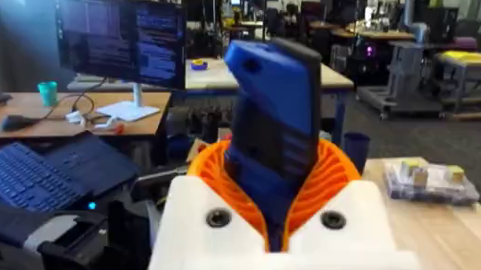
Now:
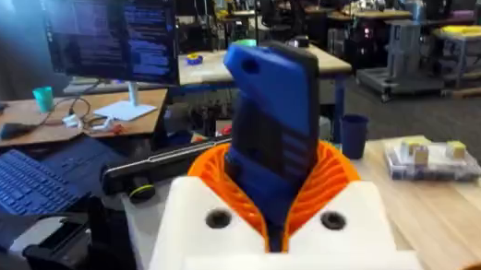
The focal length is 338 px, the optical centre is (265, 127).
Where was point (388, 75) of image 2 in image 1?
[388, 94]
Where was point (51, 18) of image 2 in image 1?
[63, 16]
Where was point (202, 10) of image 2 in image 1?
[210, 18]
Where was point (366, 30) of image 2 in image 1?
[369, 49]
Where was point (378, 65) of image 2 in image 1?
[378, 84]
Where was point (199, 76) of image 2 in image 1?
[204, 81]
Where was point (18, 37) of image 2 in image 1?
[26, 31]
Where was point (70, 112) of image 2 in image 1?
[73, 109]
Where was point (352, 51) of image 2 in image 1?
[354, 68]
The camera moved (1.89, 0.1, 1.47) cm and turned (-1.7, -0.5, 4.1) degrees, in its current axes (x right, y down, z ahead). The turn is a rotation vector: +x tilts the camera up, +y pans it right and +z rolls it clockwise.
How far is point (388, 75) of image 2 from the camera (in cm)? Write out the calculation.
Same point in image 1: (388, 94)
Lens distortion: small
Corrected for the turn = (388, 94) rotated by (1.7, 0.5, -4.1) degrees = (389, 75)
Parallax in x = 389 - 388 = 1 px, too small to triangulate
Depth ~ 434.8 cm
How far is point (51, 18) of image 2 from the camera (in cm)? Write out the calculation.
Same point in image 1: (63, 16)
Lens distortion: small
Corrected for the turn = (63, 16) rotated by (1.7, 0.5, -4.1) degrees = (57, 20)
Parallax in x = 57 - 51 = 6 px, too small to triangulate
Depth ~ 140.2 cm
